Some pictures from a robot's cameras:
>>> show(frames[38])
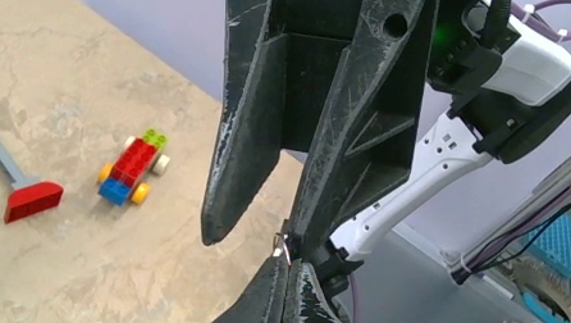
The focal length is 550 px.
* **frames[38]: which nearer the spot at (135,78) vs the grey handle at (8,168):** the grey handle at (8,168)
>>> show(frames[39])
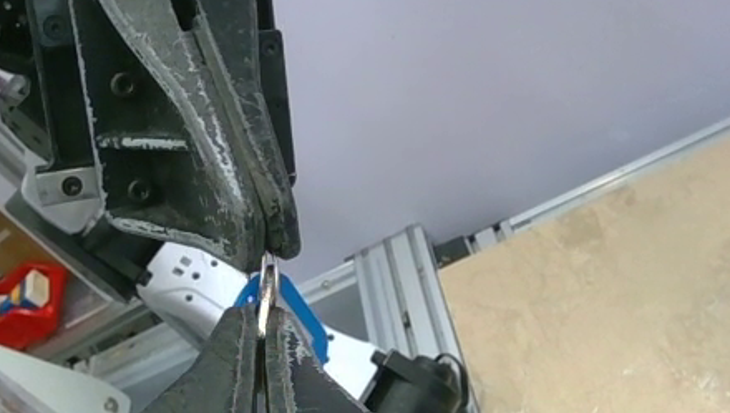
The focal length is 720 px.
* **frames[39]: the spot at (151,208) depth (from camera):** 195 millimetres
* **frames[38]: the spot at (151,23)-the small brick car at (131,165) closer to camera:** the small brick car at (131,165)
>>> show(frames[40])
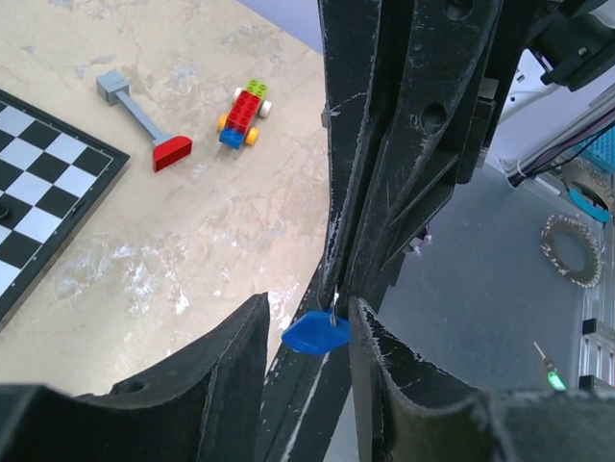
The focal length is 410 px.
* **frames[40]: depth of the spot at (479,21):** 108 millimetres
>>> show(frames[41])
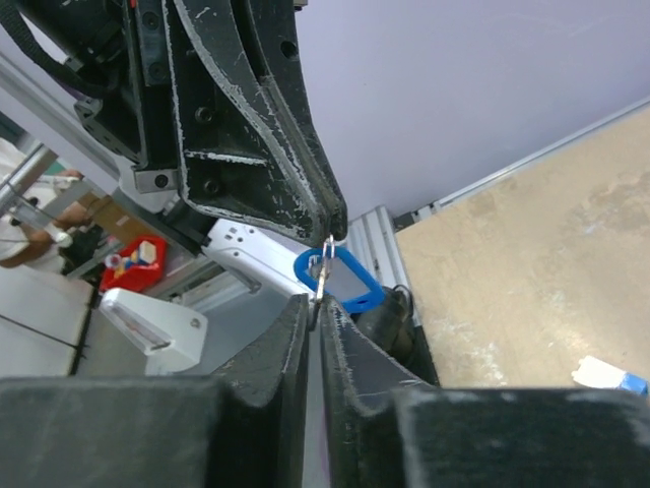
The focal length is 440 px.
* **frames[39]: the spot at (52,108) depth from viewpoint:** 201 millimetres
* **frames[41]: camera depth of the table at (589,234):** 588 millimetres
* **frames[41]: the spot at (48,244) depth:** 1499 millimetres
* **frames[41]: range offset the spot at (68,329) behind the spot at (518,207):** 2107 millimetres
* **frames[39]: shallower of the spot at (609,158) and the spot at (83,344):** the spot at (609,158)
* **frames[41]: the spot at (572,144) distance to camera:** 687 millimetres
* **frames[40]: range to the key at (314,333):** 164 millimetres
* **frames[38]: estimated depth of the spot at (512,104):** 532 millimetres
